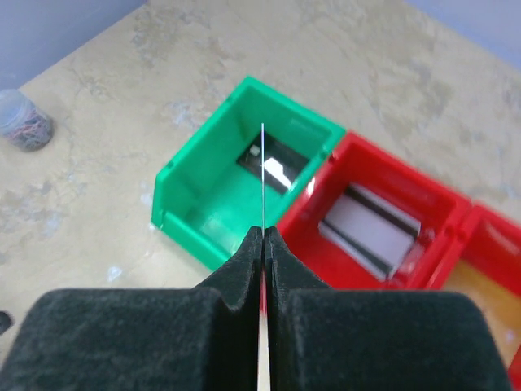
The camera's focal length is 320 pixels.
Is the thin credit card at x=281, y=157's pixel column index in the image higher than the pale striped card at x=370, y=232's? no
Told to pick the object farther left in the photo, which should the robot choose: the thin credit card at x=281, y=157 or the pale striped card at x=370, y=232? the thin credit card
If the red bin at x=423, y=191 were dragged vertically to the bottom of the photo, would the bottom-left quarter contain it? no
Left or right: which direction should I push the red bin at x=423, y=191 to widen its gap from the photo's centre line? right
